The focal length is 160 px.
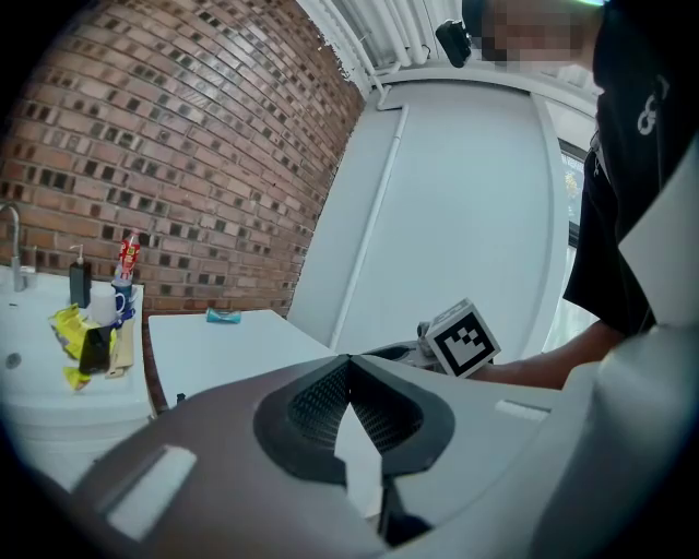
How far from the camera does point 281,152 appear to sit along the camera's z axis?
0.685 metres

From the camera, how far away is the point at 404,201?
82.8 cm

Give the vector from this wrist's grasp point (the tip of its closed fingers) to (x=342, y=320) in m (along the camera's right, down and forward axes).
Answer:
(-0.052, 0.198, 0.797)

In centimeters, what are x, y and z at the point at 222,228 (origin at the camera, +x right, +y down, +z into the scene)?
(-55.3, -20.4, 59.5)

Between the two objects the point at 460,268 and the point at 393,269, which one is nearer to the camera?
the point at 460,268

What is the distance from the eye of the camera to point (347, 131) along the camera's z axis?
0.992 meters

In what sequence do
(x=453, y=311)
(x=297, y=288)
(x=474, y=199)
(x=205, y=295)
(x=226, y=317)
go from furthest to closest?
(x=297, y=288), (x=474, y=199), (x=205, y=295), (x=226, y=317), (x=453, y=311)

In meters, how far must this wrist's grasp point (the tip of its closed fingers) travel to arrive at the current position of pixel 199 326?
0.673

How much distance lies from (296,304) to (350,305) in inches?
16.26

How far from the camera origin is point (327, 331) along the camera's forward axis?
3.182ft

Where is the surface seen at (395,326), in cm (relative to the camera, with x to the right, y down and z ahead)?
(22.9, 25.8, 79.3)

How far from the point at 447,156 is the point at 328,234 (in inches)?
33.62

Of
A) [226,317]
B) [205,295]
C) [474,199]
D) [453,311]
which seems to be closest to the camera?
[453,311]

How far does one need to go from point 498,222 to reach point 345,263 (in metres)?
0.831

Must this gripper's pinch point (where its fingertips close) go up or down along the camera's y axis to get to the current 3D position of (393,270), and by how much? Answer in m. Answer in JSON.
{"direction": "up", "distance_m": 0.082}

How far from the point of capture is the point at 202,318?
0.518 metres

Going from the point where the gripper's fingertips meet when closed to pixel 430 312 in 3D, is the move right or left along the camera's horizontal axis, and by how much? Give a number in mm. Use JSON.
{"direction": "right", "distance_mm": 373}

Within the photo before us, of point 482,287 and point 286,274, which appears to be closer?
point 482,287

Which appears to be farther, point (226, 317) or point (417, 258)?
point (417, 258)

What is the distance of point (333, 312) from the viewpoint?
0.962 metres

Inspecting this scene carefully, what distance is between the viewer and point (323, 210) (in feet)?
3.512

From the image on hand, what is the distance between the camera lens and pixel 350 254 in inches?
37.37

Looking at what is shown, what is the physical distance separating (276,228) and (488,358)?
955 millimetres

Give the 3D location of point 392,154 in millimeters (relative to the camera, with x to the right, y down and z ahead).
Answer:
(258, -743, 859)

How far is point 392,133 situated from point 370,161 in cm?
26.6

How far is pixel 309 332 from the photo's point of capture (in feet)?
3.369

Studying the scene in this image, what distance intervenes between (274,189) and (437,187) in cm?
84.6
